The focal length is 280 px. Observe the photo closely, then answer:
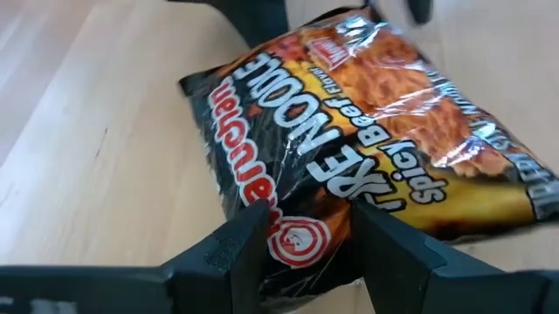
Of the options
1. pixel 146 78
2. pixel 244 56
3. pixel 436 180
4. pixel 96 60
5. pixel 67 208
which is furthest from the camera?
pixel 96 60

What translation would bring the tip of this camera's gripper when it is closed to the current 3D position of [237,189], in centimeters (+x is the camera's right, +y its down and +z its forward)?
(-2.8, -0.8, 0.1)

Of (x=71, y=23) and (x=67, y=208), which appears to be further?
(x=71, y=23)

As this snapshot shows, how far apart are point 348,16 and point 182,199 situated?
0.422 feet

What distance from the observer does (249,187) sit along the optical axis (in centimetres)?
10.8

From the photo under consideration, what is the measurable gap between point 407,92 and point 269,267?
0.276ft

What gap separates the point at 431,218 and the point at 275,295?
0.195 ft

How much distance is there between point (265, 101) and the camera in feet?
0.405

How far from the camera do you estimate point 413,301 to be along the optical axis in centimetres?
6.4

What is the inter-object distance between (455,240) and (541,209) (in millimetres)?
26

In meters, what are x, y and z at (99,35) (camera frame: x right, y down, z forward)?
(-0.157, -0.107, 0.240)

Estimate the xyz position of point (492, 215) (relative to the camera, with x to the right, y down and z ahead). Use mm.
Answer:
(68, 18, 91)

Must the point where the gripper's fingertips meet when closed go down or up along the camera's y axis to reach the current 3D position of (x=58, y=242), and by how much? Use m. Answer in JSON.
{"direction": "down", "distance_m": 0.027}

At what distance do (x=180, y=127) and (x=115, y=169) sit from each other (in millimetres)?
47

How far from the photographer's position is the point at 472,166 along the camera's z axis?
94 mm

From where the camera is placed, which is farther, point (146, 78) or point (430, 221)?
point (146, 78)

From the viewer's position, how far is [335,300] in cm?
12.0

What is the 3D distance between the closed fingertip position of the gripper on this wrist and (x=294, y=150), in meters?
0.024

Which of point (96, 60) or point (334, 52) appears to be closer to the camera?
point (334, 52)

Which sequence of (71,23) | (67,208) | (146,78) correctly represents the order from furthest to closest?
(71,23), (146,78), (67,208)

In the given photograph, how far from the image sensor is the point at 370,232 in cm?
8.6

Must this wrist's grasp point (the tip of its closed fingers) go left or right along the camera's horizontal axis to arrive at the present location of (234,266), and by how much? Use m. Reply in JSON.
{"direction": "left", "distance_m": 0.020}

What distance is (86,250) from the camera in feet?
0.502

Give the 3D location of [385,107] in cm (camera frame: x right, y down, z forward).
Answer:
(4.0, -2.0, 10.8)

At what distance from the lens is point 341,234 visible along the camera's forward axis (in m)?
0.096

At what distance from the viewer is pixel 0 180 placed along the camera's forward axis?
0.188m

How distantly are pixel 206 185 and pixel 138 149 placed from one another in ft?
0.185
